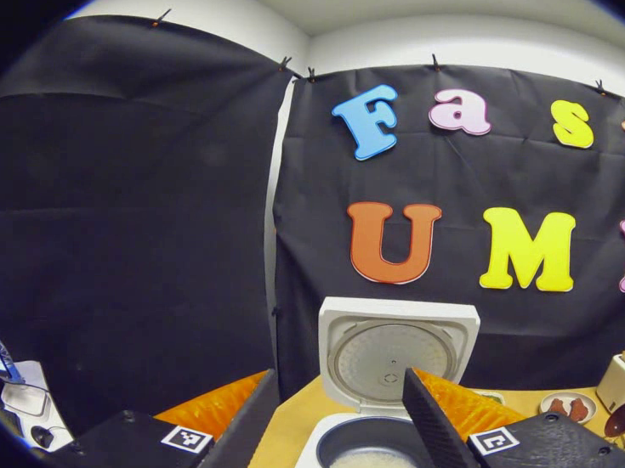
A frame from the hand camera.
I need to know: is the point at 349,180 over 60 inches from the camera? No
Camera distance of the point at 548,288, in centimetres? Roughly 58.9 centimetres from the viewpoint.
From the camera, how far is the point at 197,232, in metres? The point at 197,232 sits about 0.810 metres away.
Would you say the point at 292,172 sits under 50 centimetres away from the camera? No
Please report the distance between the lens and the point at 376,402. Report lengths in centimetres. It's about 36.6 centimetres away.
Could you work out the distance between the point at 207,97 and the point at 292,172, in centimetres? About 47.2 centimetres, straight-line.
